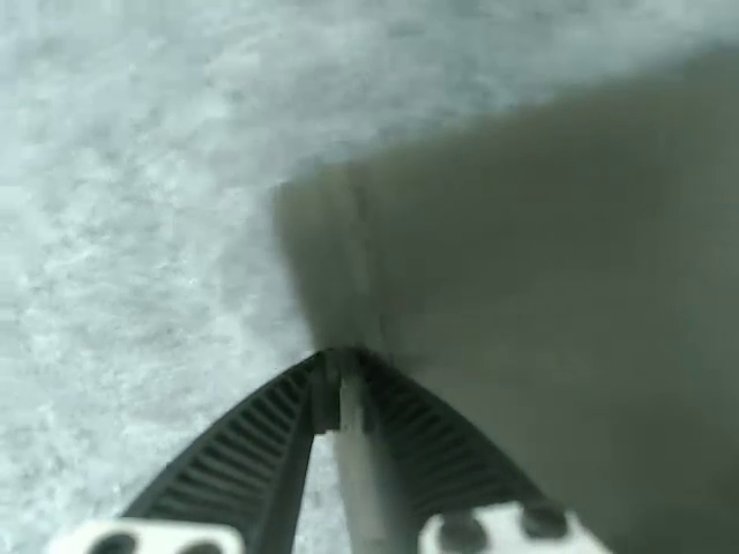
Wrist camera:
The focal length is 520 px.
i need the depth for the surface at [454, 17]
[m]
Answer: ~0.114 m.
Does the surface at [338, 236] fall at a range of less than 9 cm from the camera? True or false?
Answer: False.
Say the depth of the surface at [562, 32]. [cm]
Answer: ~11.3 cm.
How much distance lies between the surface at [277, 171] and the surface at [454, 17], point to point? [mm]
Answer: ~52 mm.
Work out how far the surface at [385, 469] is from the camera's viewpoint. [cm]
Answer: ~9.3 cm.
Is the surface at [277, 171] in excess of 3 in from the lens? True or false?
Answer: True.
